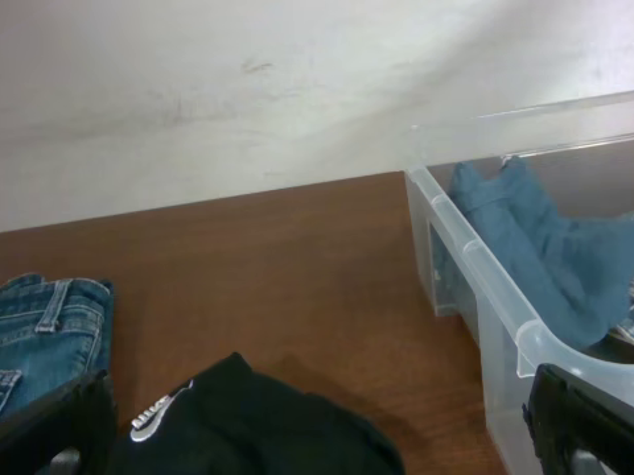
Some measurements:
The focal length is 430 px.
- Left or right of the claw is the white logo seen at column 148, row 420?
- Left.
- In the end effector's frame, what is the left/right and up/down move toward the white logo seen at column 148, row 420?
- 9.7 cm to the left / 12.1 cm down.
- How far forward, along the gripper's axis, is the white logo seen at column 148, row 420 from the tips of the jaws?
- About 9.6 cm.
